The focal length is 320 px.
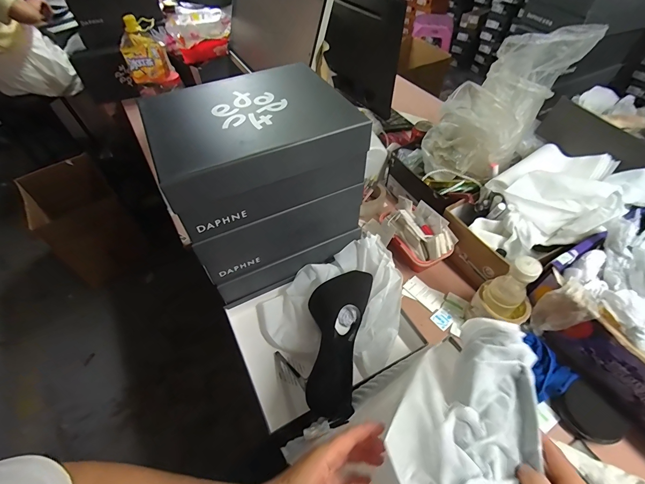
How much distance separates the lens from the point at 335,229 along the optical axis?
0.61 m

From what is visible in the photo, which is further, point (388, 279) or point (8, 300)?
point (8, 300)

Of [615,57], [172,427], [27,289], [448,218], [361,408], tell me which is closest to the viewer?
[361,408]

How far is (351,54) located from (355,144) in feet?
2.14

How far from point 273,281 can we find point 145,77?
0.80 meters

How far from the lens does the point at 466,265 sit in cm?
66.7

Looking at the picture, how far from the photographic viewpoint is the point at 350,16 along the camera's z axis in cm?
88.0

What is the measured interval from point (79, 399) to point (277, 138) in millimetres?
1317

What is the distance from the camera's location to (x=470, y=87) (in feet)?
2.35

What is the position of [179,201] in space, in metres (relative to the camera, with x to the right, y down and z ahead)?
(-0.185, -0.052, 0.406)

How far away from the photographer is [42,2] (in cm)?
128.7

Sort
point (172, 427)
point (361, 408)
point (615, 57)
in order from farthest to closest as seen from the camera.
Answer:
point (172, 427)
point (615, 57)
point (361, 408)

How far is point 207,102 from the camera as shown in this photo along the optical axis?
19.33 inches

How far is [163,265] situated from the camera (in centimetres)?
152.9

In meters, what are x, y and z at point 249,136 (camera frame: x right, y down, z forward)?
(-0.102, -0.148, 0.443)

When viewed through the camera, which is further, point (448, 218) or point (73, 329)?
point (73, 329)

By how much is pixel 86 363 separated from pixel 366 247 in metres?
1.26

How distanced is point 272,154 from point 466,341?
346mm

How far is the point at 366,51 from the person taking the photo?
3.020 ft

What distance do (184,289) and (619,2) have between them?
5.591ft

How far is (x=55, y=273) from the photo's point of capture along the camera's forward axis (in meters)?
1.48

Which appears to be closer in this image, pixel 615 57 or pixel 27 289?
pixel 615 57

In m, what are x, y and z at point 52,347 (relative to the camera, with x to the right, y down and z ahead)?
(-1.093, 0.426, 1.277)
